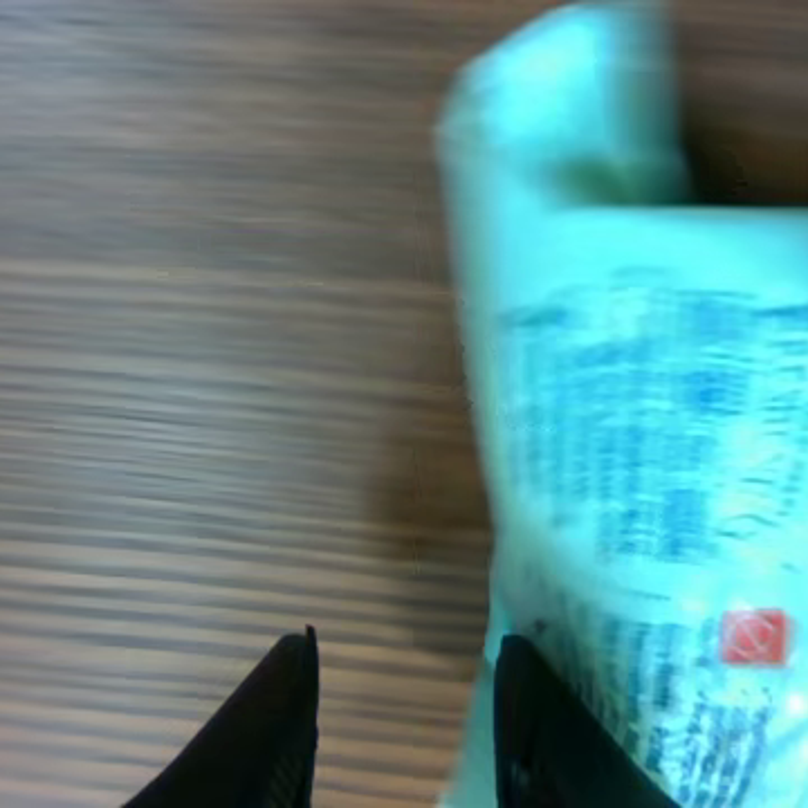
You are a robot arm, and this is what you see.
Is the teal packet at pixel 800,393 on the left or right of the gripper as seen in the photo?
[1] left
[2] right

2

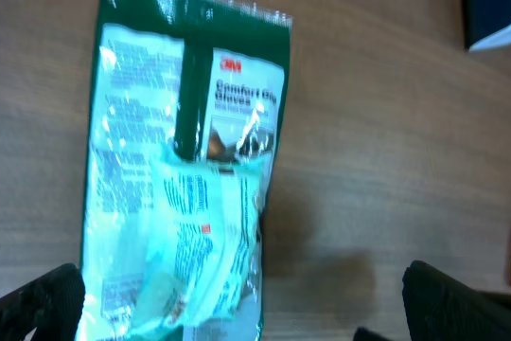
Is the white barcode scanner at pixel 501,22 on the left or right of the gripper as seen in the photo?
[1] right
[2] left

1

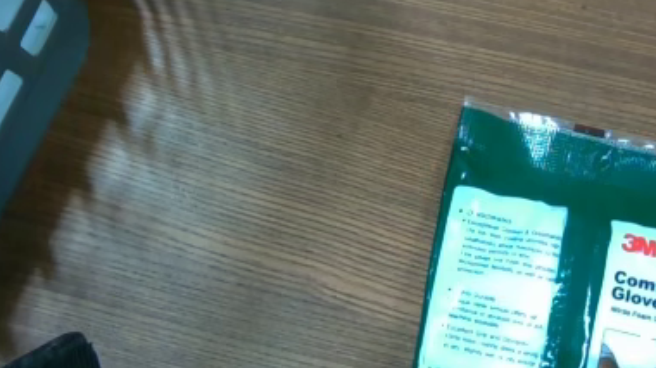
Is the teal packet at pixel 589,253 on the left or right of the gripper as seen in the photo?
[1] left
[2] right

2

